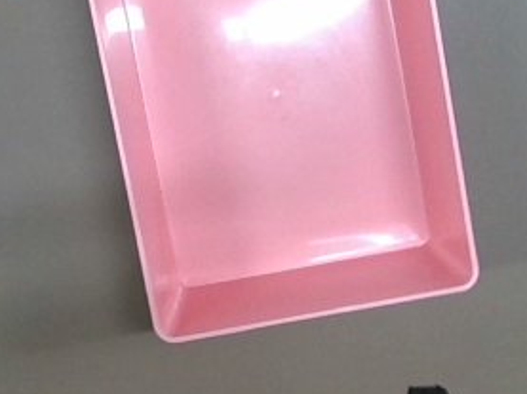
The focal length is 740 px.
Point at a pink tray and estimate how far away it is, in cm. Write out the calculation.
Pixel: (436, 111)
Opposite edges: (115, 129), (444, 66)
Span in the image = √((444 − 115)² + (129 − 66)²) = 335 px
Actual span ≈ 24.3 cm
Distance from the camera = focal length × actual span / span in the image = 740 × 24.3 / 335 = 53.7 cm
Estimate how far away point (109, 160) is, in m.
0.626
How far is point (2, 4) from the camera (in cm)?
61.5
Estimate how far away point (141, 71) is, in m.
0.620
